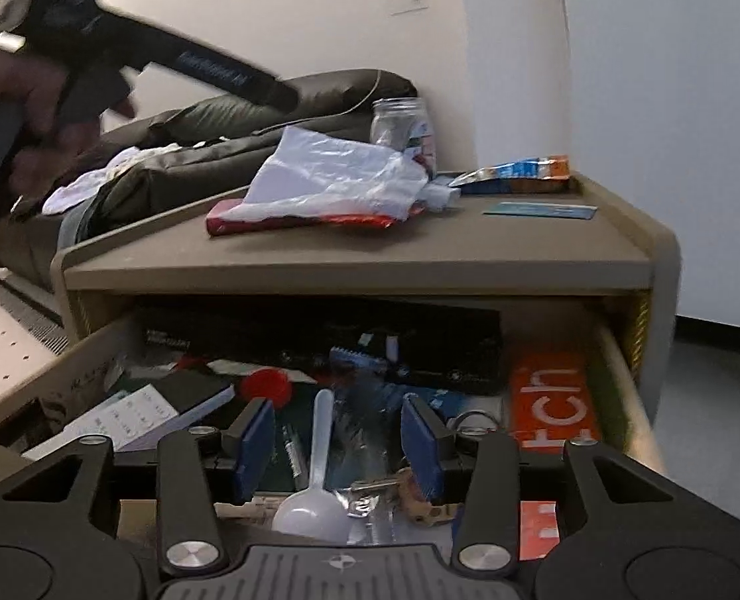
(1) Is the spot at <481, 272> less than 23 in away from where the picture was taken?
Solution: yep
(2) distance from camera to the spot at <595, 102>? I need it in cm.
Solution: In camera coordinates, the spot at <595, 102> has a depth of 85.2 cm.
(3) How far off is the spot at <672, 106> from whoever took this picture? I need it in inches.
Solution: The camera sees the spot at <672, 106> at a depth of 29.8 in.
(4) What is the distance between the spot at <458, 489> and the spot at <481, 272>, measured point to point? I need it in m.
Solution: Measured in 3D, the distance from the spot at <458, 489> to the spot at <481, 272> is 0.180 m.
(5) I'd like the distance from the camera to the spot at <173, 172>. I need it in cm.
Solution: In camera coordinates, the spot at <173, 172> has a depth of 91.0 cm.
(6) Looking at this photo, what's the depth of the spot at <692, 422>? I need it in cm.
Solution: The camera is separated from the spot at <692, 422> by 78.1 cm.
